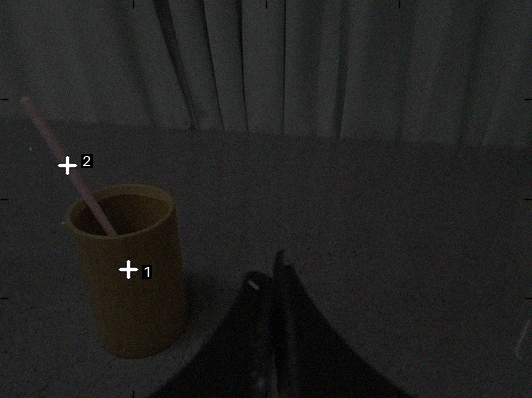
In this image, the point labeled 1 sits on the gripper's left.
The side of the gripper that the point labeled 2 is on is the left.
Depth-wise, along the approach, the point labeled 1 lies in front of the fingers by 6.6 inches.
